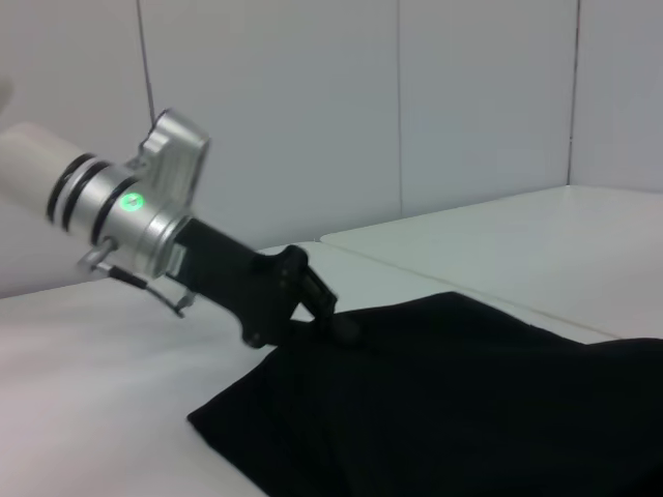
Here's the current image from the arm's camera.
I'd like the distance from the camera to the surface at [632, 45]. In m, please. Estimated at 1.069 meters.
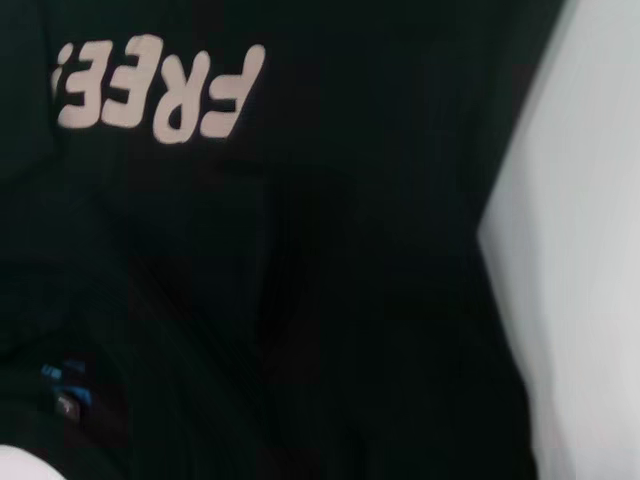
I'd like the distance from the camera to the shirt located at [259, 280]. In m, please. Estimated at 0.277 meters.
